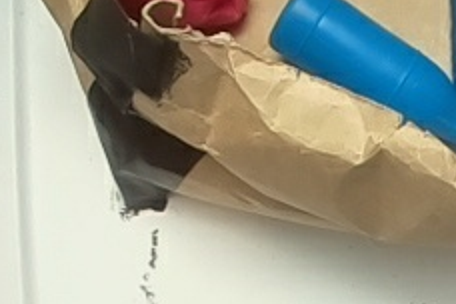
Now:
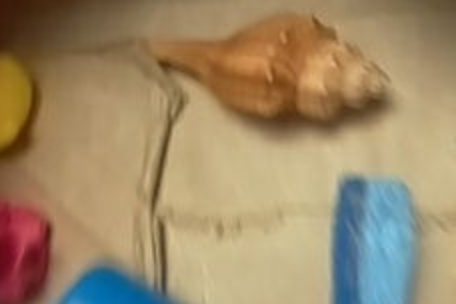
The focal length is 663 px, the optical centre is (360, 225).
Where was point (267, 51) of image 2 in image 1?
out of view
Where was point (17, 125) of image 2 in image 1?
out of view
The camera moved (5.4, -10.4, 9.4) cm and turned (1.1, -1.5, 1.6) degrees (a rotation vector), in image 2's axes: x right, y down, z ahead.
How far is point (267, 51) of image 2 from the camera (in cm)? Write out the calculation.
Match in image 1: out of view, so can't triangulate
Depth by eye ≈ 18.7 cm
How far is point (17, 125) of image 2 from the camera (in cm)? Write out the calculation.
Match in image 1: out of view, so can't triangulate
Depth by eye ≈ 20.0 cm
